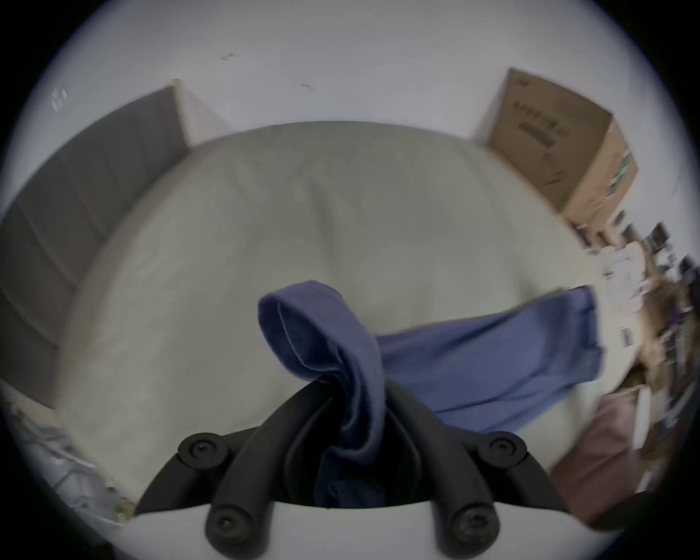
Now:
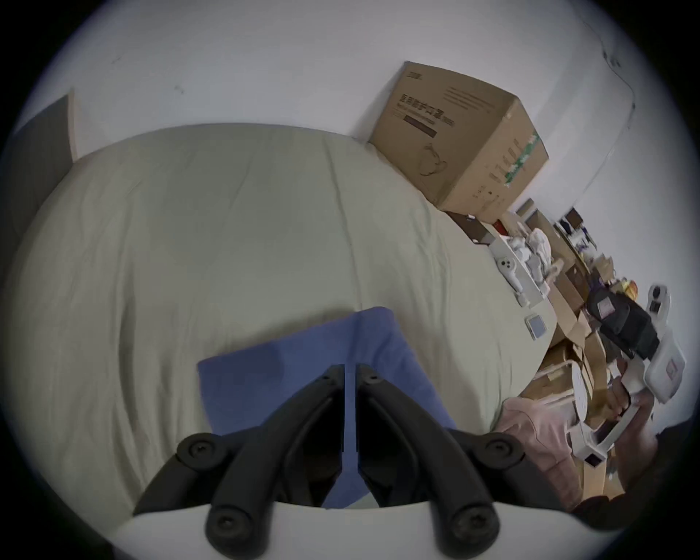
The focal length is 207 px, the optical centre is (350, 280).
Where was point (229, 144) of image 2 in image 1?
[377, 139]
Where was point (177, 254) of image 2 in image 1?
[390, 230]
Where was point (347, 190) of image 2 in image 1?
[496, 194]
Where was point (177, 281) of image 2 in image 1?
[401, 253]
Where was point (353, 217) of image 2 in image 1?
[510, 218]
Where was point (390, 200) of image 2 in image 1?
[527, 205]
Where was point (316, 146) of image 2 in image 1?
[452, 149]
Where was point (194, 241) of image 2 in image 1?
[402, 221]
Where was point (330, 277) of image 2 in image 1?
[513, 266]
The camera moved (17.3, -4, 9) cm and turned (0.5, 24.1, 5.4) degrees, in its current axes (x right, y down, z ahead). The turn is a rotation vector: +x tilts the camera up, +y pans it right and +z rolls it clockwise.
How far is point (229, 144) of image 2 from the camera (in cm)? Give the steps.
Match in image 1: (377, 139)
Lens distortion: too large to triangulate
Estimated depth ≈ 47.7 cm
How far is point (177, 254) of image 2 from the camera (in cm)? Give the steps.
Match in image 1: (390, 230)
Lens distortion: too large to triangulate
Estimated depth ≈ 23.4 cm
